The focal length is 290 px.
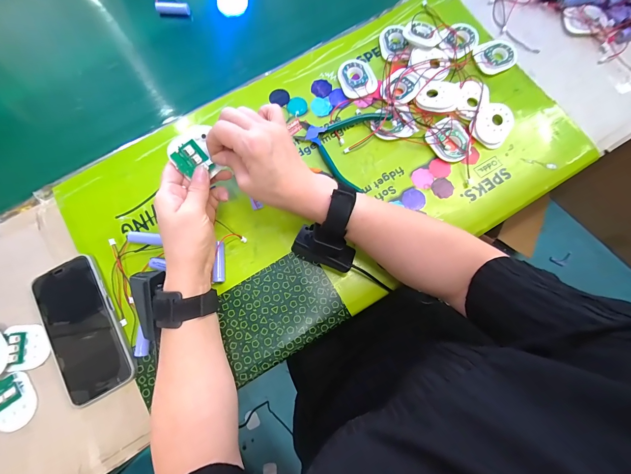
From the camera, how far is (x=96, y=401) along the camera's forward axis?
0.325 metres

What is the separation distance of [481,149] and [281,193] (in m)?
0.281

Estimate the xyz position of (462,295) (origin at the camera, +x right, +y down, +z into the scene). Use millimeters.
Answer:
(152, 61, 301)

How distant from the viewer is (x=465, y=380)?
0.219 meters

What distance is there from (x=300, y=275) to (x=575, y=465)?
26.6 centimetres

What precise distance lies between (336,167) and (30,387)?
1.461 ft

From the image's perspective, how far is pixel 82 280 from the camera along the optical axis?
1.129 feet

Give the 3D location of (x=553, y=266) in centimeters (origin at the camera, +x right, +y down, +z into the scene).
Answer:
(92.4, 11.6, 112.5)

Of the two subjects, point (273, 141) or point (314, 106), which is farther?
point (314, 106)

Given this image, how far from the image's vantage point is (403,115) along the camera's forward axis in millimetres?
386

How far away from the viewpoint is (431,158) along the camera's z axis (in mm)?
383

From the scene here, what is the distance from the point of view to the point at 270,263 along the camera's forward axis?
1.181 feet

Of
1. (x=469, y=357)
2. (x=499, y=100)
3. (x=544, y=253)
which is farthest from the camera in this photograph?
(x=544, y=253)

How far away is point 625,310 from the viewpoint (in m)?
0.204

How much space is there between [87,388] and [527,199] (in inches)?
22.93

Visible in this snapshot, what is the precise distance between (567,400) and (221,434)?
0.941ft

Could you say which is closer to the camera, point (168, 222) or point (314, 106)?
point (168, 222)

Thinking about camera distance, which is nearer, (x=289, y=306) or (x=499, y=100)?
(x=289, y=306)

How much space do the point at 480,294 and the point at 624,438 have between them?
0.142 meters

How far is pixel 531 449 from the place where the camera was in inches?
6.43

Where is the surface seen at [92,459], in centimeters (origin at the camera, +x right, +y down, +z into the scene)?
(-24.5, 24.3, 31.7)

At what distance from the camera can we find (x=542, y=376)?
18.9 cm

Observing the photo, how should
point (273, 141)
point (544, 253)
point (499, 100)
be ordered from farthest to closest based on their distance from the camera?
point (544, 253)
point (499, 100)
point (273, 141)
